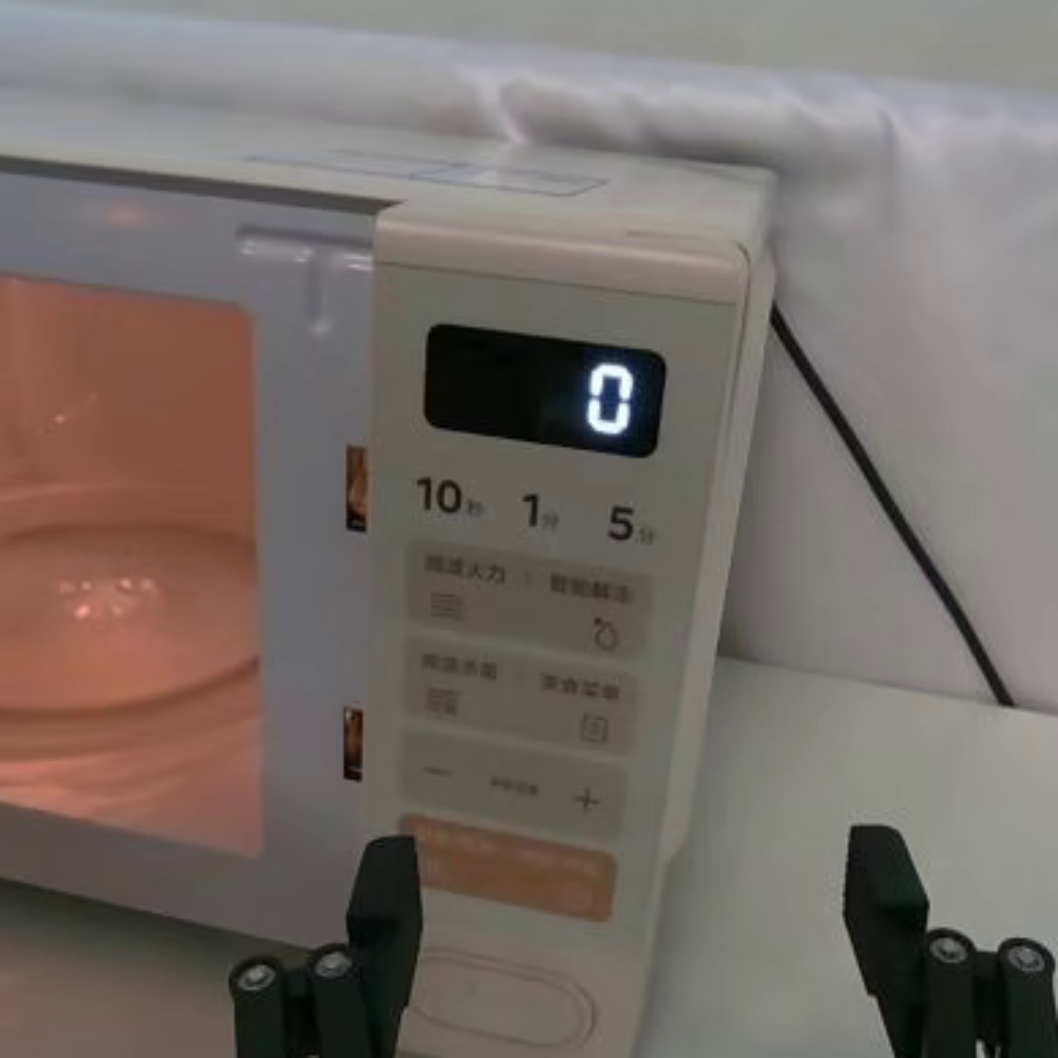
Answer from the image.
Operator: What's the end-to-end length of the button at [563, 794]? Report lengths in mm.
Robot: close to 57 millimetres
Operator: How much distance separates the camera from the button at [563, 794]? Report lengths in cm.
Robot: About 26.8 centimetres from the camera.
